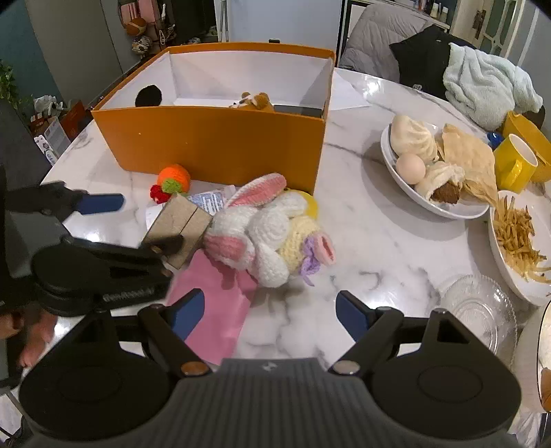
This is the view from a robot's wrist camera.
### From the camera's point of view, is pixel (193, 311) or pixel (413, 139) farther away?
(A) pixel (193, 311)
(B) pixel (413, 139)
(B)

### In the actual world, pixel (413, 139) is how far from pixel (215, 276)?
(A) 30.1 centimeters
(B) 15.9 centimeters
(A)

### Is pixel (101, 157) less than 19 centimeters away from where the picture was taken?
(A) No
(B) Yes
(A)

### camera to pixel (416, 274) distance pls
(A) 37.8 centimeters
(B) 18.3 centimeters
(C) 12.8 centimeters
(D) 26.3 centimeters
(D)

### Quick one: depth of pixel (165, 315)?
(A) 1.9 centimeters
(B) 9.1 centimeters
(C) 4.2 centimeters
(B)

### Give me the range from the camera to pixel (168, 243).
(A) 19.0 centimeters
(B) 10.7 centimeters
(A)

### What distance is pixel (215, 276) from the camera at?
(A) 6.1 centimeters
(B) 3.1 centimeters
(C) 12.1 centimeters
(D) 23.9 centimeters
(D)

